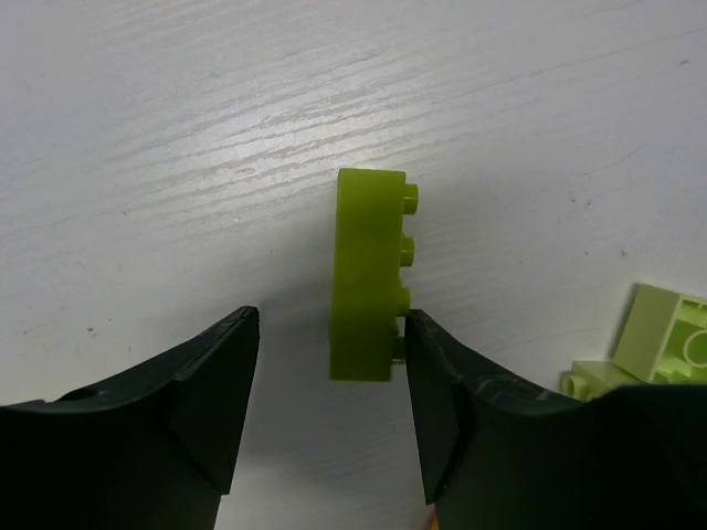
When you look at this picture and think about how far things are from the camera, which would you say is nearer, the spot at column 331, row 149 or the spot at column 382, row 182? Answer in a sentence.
Out of the spot at column 331, row 149 and the spot at column 382, row 182, closest to the camera is the spot at column 382, row 182.
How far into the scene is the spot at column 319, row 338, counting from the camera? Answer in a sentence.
The spot at column 319, row 338 sits 162 mm from the camera.
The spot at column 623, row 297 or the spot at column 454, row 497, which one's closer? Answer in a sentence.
Of the spot at column 454, row 497 and the spot at column 623, row 297, nearest the camera position is the spot at column 454, row 497.
